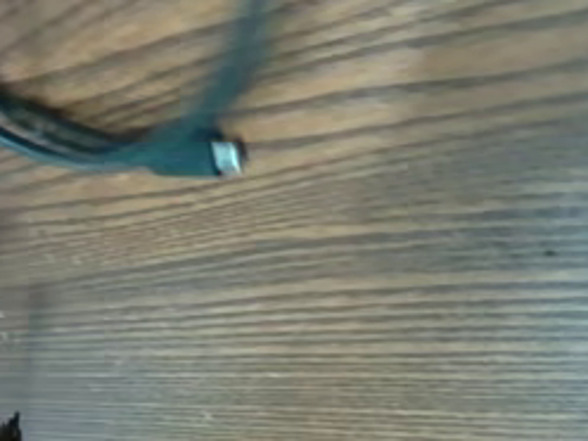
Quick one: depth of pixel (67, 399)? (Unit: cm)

Approximately 32.3 cm.

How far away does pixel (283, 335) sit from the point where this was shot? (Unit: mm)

Approximately 236 mm.

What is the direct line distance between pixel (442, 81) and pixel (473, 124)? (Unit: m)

Approximately 0.012 m.

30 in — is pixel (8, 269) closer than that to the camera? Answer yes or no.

Yes.

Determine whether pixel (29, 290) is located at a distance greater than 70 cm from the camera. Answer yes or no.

No.

